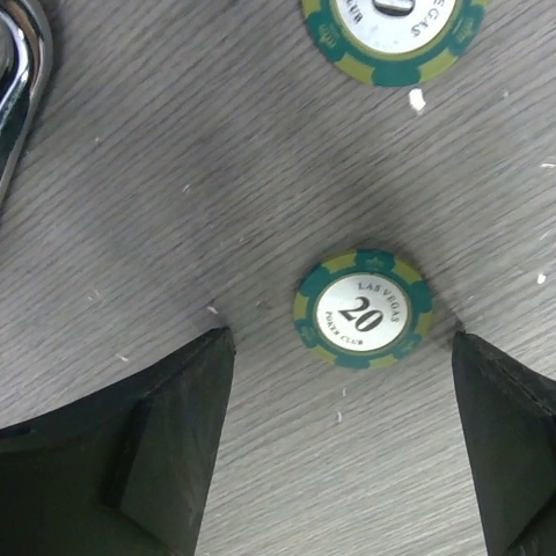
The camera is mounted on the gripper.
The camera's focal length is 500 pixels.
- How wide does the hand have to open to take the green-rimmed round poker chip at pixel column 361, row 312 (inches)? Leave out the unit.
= 1.6
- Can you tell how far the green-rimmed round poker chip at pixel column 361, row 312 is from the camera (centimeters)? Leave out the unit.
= 14.5
